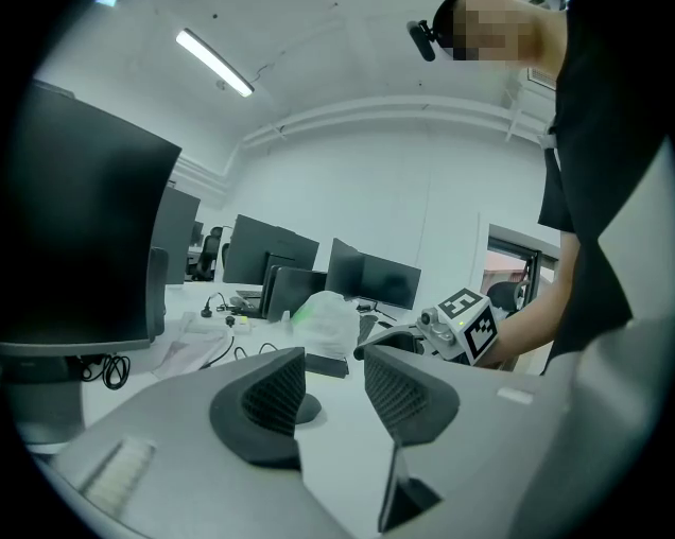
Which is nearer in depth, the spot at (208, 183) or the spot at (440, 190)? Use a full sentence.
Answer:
Between the spot at (208, 183) and the spot at (440, 190), the one more in the foreground is the spot at (440, 190).
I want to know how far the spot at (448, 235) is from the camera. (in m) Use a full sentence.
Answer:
Seen from the camera, the spot at (448, 235) lies at a depth of 1.26 m.
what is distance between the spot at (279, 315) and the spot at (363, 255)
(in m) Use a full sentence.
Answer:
The straight-line distance between the spot at (279, 315) and the spot at (363, 255) is 0.75 m.
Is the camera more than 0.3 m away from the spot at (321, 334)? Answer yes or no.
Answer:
Yes.
